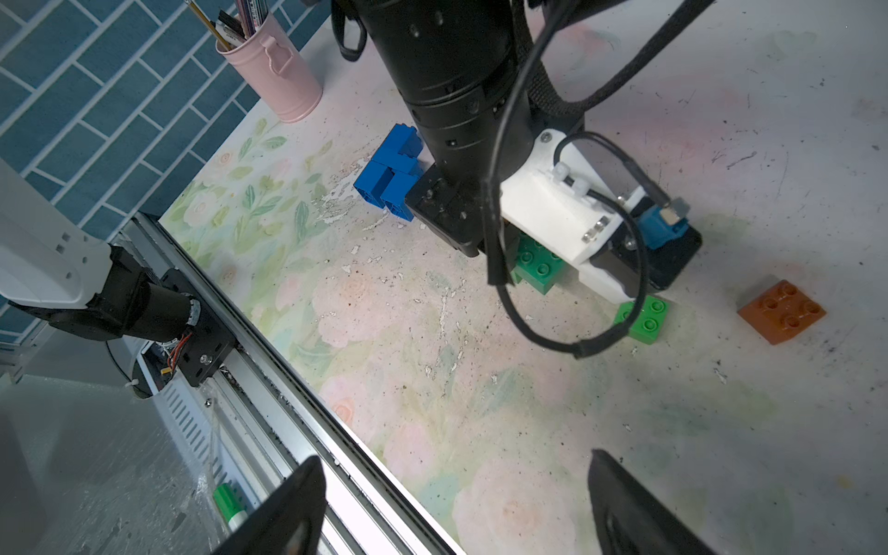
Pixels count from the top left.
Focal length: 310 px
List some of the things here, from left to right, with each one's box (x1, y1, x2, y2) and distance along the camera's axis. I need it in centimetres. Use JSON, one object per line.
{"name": "green marker", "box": [213, 483, 247, 532], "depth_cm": 31.3}
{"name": "pink metal cup", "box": [216, 13, 322, 123], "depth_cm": 45.3}
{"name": "blue plastic block", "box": [354, 160, 394, 208], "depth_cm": 37.7}
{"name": "blue plastic block", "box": [371, 148, 422, 178], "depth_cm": 37.3}
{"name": "blue plastic block", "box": [379, 123, 423, 158], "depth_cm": 38.5}
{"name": "blue plastic block", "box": [382, 172, 418, 222], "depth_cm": 36.4}
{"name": "blue plastic block", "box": [637, 205, 689, 250], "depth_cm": 13.8}
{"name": "orange lego brick", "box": [738, 280, 826, 345], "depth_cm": 22.4}

